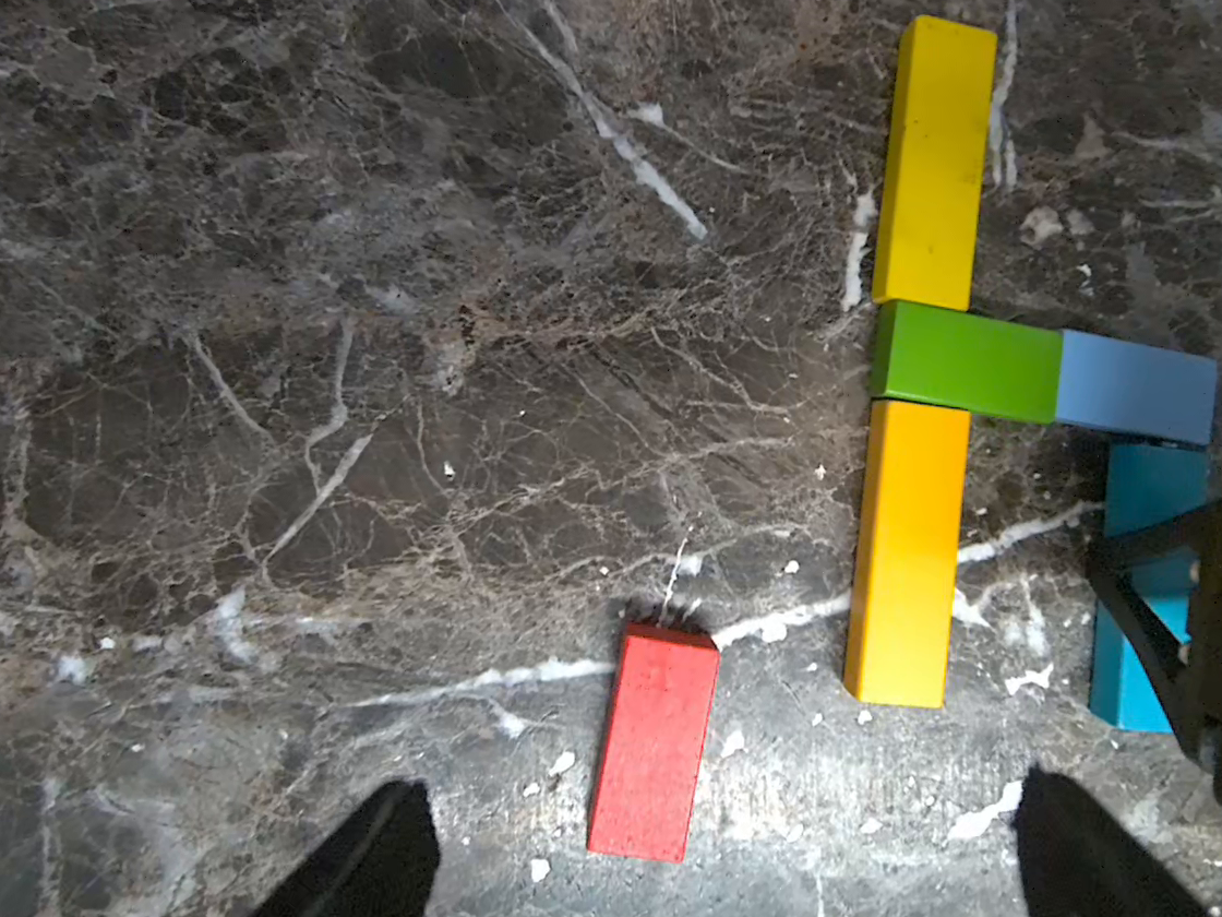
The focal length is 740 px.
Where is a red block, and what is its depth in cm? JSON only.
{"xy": [653, 752], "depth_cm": 22.2}
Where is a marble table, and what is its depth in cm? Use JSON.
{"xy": [140, 326], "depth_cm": 21.8}
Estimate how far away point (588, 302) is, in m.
0.24
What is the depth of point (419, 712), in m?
0.23
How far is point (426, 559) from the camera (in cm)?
22.8
